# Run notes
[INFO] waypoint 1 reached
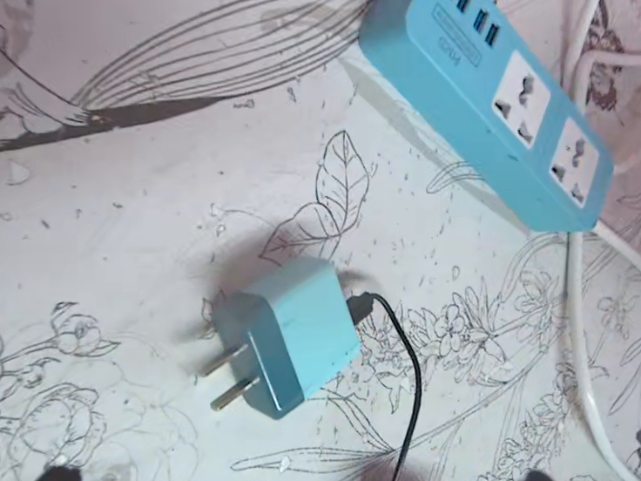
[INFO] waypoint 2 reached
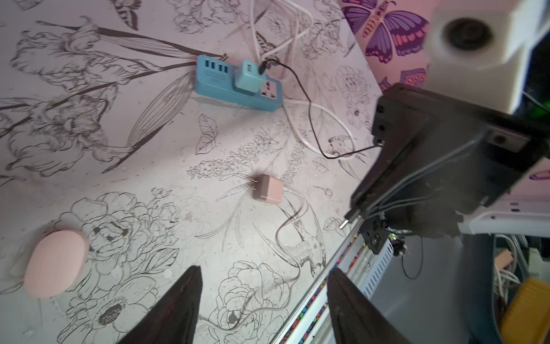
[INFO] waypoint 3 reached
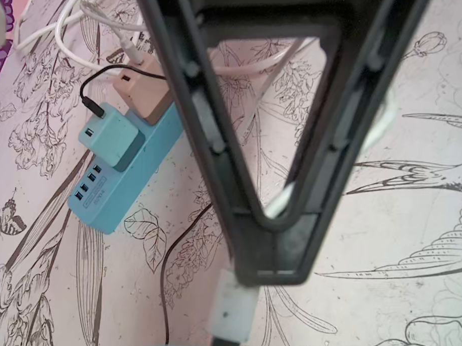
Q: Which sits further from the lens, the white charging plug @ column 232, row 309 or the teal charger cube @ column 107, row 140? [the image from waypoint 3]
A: the teal charger cube
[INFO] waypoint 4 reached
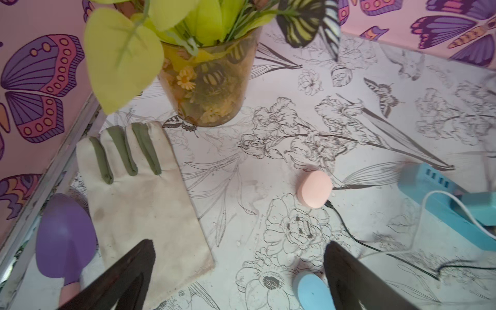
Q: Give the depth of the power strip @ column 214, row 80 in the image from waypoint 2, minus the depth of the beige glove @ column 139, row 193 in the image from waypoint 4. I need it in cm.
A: 4.9 cm
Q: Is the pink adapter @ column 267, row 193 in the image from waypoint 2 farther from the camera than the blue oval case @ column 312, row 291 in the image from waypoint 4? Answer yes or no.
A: yes
